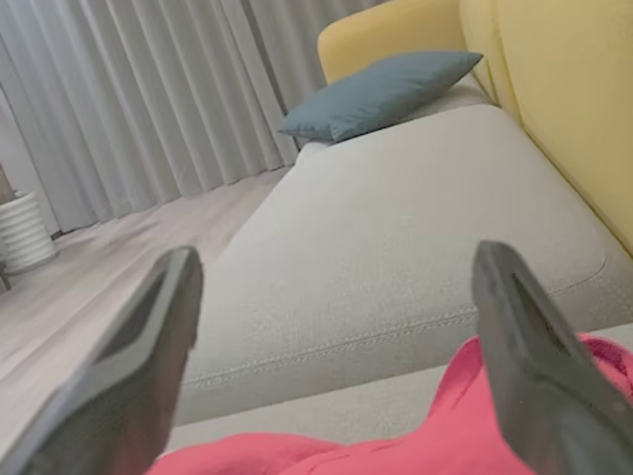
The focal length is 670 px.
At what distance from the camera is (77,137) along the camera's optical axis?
4085mm

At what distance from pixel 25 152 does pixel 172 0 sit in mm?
1338

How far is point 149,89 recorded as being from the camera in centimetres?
392.5

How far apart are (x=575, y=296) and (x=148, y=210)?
3.63 metres

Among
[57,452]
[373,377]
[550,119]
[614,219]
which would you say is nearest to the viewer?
[57,452]

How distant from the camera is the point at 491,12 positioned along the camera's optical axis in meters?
1.58

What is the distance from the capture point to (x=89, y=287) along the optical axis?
2.73 meters

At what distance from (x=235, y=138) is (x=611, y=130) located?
3401 mm

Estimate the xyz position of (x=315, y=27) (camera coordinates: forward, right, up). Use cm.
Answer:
(369.6, -0.4, 116.4)

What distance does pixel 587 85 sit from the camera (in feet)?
2.33

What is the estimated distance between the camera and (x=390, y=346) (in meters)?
0.64

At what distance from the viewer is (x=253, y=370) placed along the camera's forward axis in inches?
26.51

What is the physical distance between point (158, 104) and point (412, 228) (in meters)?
3.41

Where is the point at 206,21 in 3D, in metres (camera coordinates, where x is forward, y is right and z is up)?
(3.750, -0.618, 1.217)

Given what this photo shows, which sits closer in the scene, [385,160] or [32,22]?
[385,160]

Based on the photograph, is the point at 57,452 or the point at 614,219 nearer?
the point at 57,452

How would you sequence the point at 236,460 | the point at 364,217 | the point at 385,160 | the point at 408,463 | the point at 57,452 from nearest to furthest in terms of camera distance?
the point at 57,452 → the point at 408,463 → the point at 236,460 → the point at 364,217 → the point at 385,160

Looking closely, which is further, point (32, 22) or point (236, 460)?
point (32, 22)

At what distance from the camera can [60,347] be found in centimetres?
209.5

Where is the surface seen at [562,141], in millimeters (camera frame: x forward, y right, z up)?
(969, 358, 140)

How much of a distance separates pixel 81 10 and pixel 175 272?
165.06 inches

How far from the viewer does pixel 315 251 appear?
2.720ft

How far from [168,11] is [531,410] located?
157.73 inches
